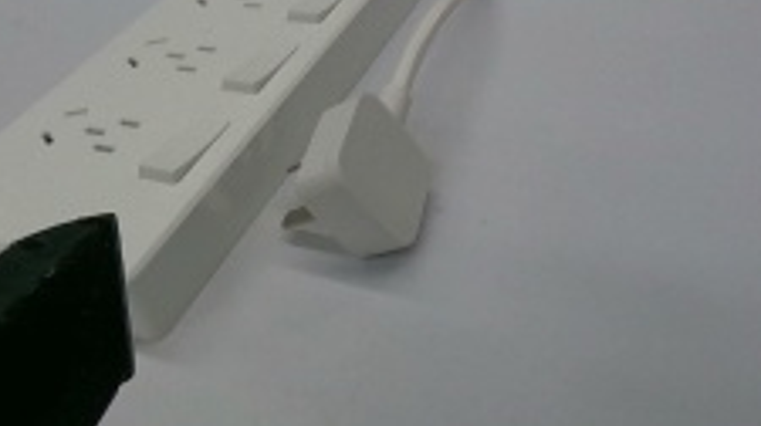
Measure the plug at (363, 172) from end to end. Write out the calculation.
Physical size ≈ 4.2 cm
Edges: (345, 248), (381, 104)
Apparent size = √((381 − 345)² + (248 − 104)²) = 148 px
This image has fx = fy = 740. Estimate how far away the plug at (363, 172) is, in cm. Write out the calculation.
Depth = focal length × physical size ÷ apparent size = 740 × 4.2 ÷ 148 = 21.0 cm
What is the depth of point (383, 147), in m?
0.204
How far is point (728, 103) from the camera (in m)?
0.238
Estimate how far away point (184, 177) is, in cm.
20.7
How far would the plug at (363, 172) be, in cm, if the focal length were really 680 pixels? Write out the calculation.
Depth = focal length × physical size ÷ apparent size = 680 × 4.2 ÷ 148 = 19.3 cm
